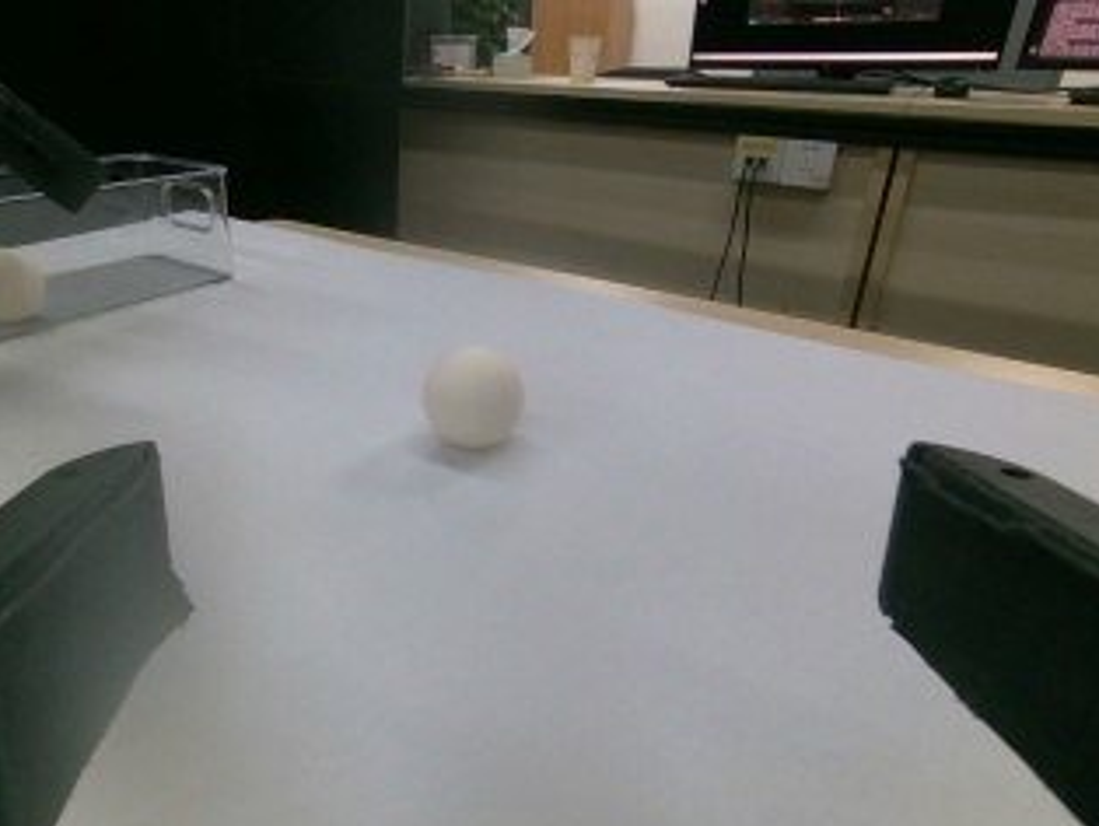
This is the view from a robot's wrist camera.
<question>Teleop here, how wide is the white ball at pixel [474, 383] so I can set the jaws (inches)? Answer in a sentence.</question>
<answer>Edge to edge, the white ball at pixel [474, 383] spans 1.5 in.</answer>
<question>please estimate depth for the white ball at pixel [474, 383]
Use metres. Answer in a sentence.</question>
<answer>Seen from the camera, the white ball at pixel [474, 383] lies at a depth of 0.283 m.</answer>
